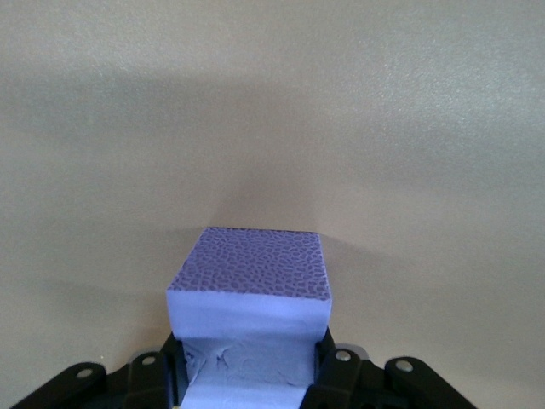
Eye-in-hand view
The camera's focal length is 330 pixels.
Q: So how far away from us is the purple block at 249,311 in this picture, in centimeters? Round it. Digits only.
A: 12
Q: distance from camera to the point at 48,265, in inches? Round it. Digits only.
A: 7
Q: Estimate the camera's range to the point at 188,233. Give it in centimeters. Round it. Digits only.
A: 18
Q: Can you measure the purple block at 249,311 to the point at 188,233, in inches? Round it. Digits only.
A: 3
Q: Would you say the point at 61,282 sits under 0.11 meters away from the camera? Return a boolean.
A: false
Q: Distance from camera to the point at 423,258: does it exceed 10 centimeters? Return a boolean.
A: true
